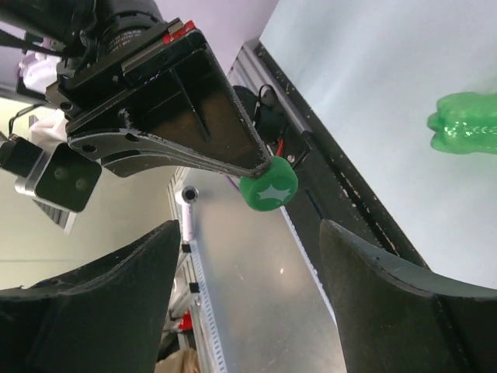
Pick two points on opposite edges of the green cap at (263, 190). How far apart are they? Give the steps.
Actual span ≈ 2.8 cm
Edge pixels: (246, 201), (293, 171)
Apparent span = √((293 - 246)² + (201 - 171)²) = 56 px
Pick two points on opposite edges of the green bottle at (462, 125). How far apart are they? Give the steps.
Actual span ≈ 6.0 cm
Edge pixels: (462, 92), (462, 153)
Apparent span = 153 - 92 = 61 px
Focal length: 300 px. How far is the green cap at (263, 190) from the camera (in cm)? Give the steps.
Distance = focal length × actual span / apparent span = 300 × 2.8 / 56 = 15.0 cm
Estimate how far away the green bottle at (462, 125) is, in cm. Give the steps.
Distance = focal length × actual span / apparent span = 300 × 6.0 / 61 = 29.5 cm
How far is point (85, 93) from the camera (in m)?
0.18
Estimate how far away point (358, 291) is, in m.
0.10
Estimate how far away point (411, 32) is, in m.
0.39
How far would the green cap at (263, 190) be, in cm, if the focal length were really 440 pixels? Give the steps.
Distance = focal length × actual span / apparent span = 440 × 2.8 / 56 = 22.0 cm
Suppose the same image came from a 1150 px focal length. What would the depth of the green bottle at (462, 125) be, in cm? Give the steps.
Distance = focal length × actual span / apparent span = 1150 × 6.0 / 61 = 113.1 cm
